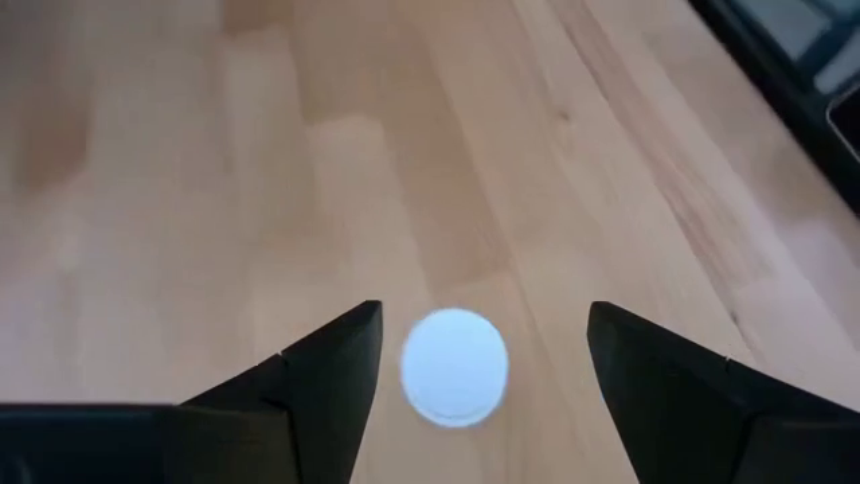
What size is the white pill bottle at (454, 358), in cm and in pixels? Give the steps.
True span ≈ 4.4 cm
Opposite edges: (454, 308), (454, 426)
Span in pixels = 426 - 308 = 118 px
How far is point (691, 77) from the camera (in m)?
0.28
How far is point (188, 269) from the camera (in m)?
0.24
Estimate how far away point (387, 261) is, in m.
0.24
